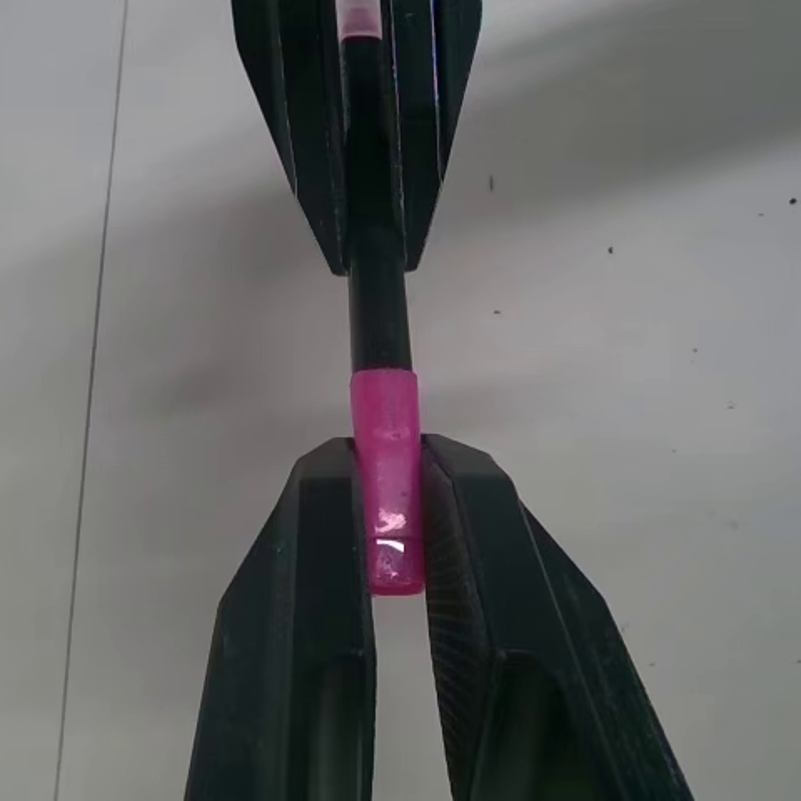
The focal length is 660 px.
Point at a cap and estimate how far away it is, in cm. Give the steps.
Position in the image: (389, 474)
Endpoints: (383, 368), (392, 594)
Size in pixels = √((392 − 383)² + (594 − 368)²) = 226 px
Actual size ≈ 3.3 cm
Distance = focal length × actual size / size in pixels = 660 × 3.3 / 226 = 9.6 cm
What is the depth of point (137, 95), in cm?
31.8
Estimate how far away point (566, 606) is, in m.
0.066
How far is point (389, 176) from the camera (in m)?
0.108
